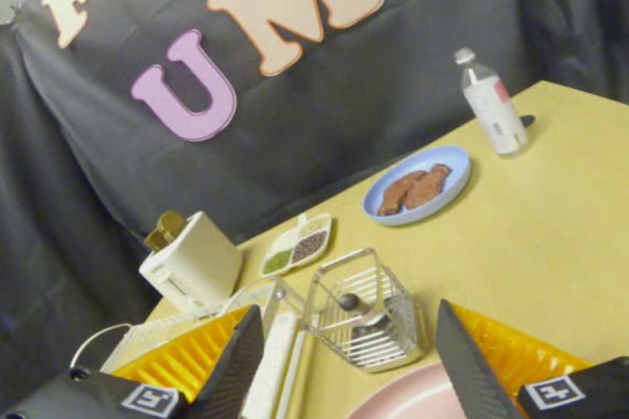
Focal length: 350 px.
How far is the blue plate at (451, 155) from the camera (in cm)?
62.0
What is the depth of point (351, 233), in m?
0.600
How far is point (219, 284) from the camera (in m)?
0.592
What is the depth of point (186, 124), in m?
0.889
